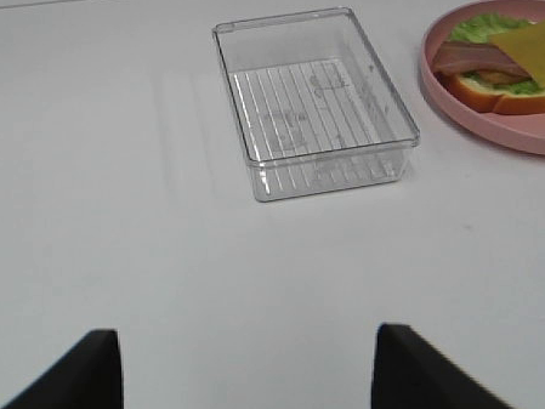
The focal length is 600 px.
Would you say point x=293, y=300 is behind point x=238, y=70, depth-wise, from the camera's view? No
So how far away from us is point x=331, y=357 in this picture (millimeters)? 388 millimeters
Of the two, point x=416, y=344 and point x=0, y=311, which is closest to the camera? Point x=416, y=344
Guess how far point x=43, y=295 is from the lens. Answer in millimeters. 416 millimeters
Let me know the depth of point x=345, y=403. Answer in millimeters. 368 millimeters
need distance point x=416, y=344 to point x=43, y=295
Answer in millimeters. 362 millimeters
